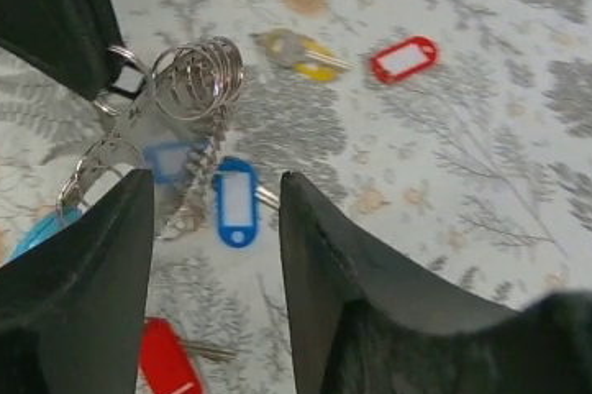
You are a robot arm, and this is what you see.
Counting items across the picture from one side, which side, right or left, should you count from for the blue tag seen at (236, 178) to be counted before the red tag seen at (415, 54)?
left
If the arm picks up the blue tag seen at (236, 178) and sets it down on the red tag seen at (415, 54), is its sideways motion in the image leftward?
no
